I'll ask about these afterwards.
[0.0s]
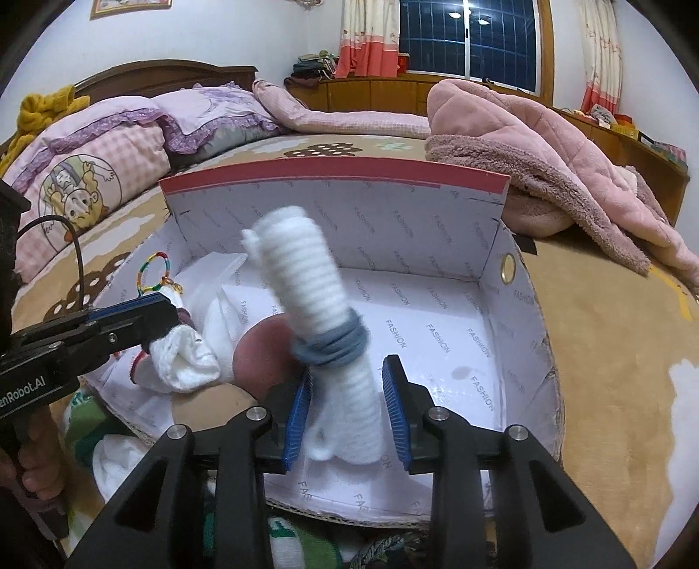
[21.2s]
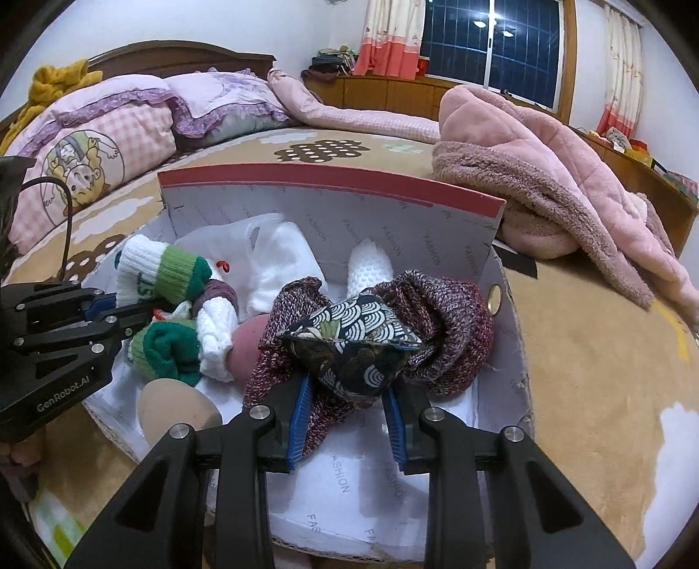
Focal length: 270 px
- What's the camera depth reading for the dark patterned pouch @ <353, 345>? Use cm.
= 8.3
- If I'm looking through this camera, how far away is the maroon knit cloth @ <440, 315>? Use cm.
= 10.6
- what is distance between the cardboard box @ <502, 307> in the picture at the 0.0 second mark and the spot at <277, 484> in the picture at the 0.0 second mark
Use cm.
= 15.6
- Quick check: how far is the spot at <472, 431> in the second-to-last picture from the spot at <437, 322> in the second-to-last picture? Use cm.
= 10.5
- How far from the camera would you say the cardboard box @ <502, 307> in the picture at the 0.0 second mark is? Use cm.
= 14.4
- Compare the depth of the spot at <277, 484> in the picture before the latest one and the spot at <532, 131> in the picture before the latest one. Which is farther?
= spot at <532, 131> in the picture before the latest one
